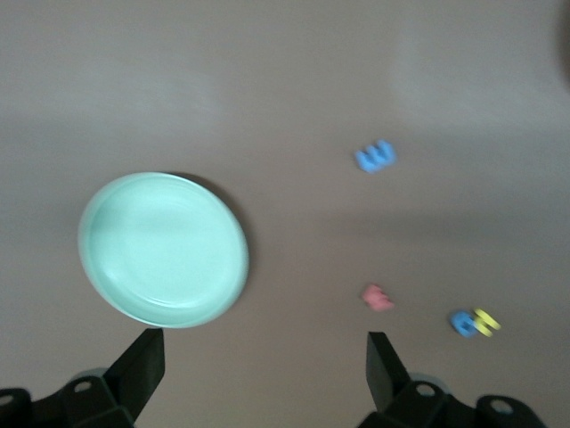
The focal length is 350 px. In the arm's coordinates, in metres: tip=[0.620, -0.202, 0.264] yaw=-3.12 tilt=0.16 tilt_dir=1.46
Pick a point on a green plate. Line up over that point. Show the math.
Green plate: at (162, 249)
Where the gripper would land: (283, 216)
Offset right in the picture ≈ -0.155 m
Offset up in the picture ≈ -0.042 m
Picture right, in the arm's axes = (cos(yaw), sin(yaw)) = (cos(-3.12), sin(-3.12)) = (-1.000, -0.022)
Picture up, in the arm's axes = (-sin(yaw), cos(yaw)) = (0.022, -1.000)
Move = offset right · picture right + offset up · picture up = -0.155 · (-1.000, -0.022) + (-0.042) · (0.022, -1.000) = (0.154, 0.045) m
New position = tip + move = (0.620, -0.202) + (0.154, 0.045) = (0.774, -0.157) m
Distance to move = √(0.154² + 0.045²) = 0.160 m
Lined up to begin with (within 0.02 m)? 0.160 ≥ 0.02, so no
